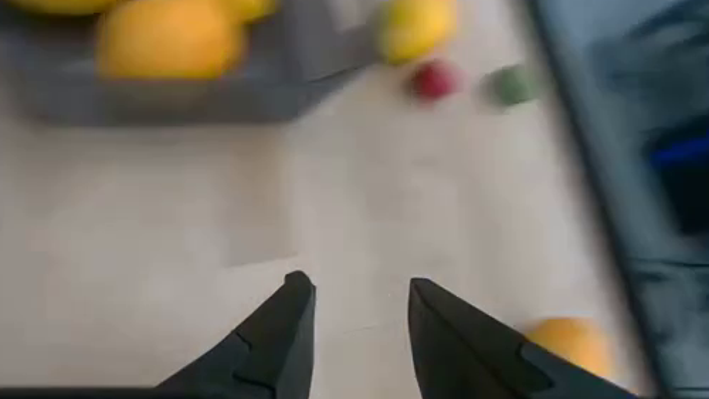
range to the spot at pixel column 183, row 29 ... 227 mm
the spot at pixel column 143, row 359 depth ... 218 mm
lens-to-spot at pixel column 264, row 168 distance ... 286 mm
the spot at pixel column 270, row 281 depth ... 265 mm
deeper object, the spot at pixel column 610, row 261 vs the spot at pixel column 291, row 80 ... the spot at pixel column 610, row 261
